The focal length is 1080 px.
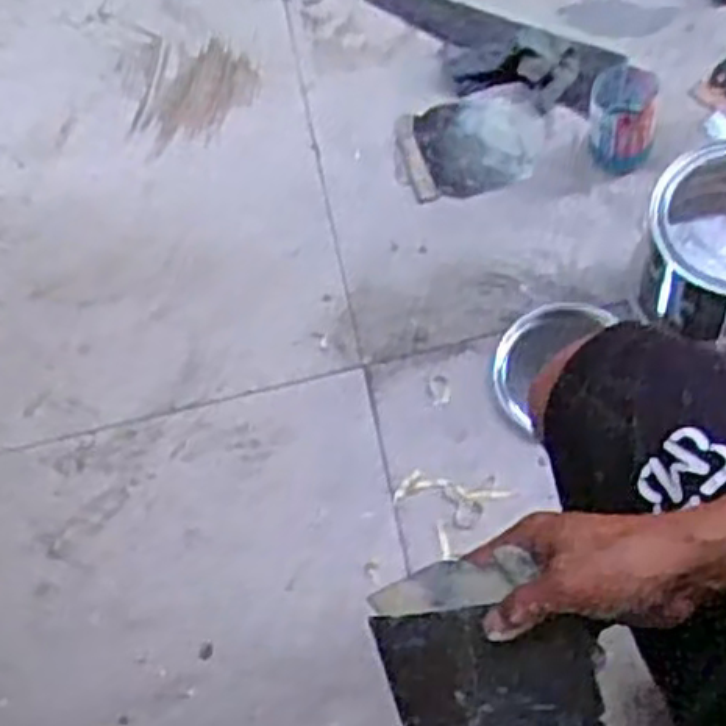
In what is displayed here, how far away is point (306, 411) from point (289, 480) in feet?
0.226

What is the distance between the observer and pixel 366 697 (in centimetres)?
87.0

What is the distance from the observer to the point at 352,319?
1.016m

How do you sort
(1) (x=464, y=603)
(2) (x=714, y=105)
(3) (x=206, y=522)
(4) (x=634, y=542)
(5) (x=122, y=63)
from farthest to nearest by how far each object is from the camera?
(5) (x=122, y=63) > (2) (x=714, y=105) > (3) (x=206, y=522) > (1) (x=464, y=603) > (4) (x=634, y=542)

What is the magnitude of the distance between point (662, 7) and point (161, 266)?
1.888 feet

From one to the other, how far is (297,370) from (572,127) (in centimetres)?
36.9

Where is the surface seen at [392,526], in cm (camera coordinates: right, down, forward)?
(2.5, 14.0, 91.9)

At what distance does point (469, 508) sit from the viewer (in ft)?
3.017

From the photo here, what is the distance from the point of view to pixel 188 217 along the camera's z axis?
1.082 meters

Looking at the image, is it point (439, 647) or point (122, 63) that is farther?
point (122, 63)

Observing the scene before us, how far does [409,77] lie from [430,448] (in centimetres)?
39.8

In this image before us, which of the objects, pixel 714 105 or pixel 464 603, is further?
pixel 714 105

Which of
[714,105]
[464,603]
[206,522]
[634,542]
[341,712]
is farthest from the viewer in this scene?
[714,105]

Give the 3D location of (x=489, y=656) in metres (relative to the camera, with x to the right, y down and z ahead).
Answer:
(0.068, 0.157, 0.571)

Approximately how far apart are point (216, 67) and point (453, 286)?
354 millimetres

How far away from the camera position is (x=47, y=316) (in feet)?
3.462

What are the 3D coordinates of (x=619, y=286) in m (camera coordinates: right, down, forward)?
(0.235, -0.070, 0.986)

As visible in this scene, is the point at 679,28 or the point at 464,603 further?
the point at 679,28

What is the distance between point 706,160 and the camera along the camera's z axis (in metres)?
0.876

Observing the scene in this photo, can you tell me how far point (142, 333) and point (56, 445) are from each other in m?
0.129

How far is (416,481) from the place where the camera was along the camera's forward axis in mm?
939

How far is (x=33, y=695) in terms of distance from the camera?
2.981ft

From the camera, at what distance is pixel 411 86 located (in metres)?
1.107
